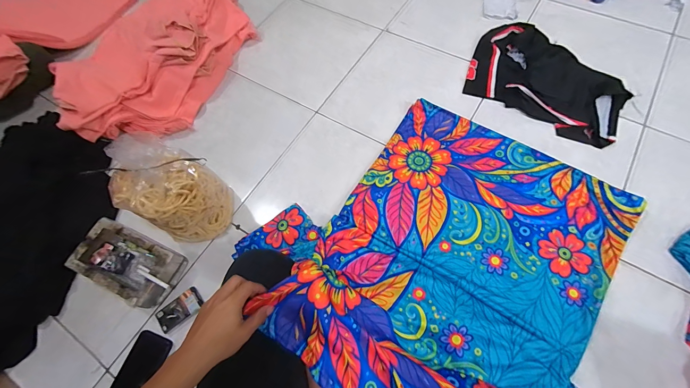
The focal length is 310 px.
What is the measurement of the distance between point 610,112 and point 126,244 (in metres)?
1.313

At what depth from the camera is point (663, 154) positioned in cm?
79.1

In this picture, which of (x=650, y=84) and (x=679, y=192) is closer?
(x=679, y=192)

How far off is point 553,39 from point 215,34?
106.4 centimetres

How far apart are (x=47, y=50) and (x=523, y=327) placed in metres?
1.584

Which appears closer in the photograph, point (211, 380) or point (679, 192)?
point (211, 380)

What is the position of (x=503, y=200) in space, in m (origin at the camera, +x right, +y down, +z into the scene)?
(0.391, 0.015, 0.757)

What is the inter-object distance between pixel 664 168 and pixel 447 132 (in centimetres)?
54.0

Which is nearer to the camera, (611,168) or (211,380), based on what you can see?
(211,380)

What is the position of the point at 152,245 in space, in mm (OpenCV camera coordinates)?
(-435, 116, 693)

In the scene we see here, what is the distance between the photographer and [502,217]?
73.6 cm

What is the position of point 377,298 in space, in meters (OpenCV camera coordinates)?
(0.069, 0.223, 0.648)

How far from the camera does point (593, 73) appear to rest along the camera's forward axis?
2.888ft

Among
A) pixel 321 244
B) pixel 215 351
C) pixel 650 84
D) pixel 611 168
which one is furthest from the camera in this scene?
pixel 650 84

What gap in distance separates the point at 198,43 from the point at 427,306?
92.2 cm

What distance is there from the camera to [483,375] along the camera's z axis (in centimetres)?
60.0

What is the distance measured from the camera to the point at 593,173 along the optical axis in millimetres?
771

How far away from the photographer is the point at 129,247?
763 mm

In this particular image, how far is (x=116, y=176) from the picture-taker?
61.7 cm

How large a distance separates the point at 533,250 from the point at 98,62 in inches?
50.09

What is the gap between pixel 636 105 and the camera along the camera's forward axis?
2.758 ft

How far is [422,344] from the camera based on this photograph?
60.9 centimetres

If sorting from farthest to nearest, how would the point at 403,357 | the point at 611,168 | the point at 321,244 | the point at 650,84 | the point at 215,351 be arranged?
the point at 650,84 → the point at 611,168 → the point at 321,244 → the point at 403,357 → the point at 215,351
